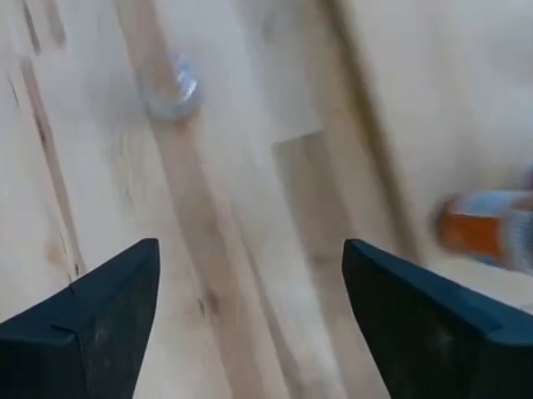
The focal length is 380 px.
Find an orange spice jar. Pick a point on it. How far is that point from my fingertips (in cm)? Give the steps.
Where the fingertips would meet: at (254, 254), depth: about 10.9 cm
Orange spice jar: at (519, 228), depth: about 18.2 cm
Ahead = object depth - fingertip depth = 18.2 - 10.9 = 7.3 cm
Right of the fingertips: about 13.5 cm
Down from the fingertips: about 0.0 cm
Straight-line distance = sqrt(ahead^2 + right^2 + down^2) = sqrt(7.3^2 + 13.5^2 + 0.0^2) = 15.3 cm
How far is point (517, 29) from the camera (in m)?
0.261
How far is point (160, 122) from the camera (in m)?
0.303
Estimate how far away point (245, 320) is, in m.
0.300
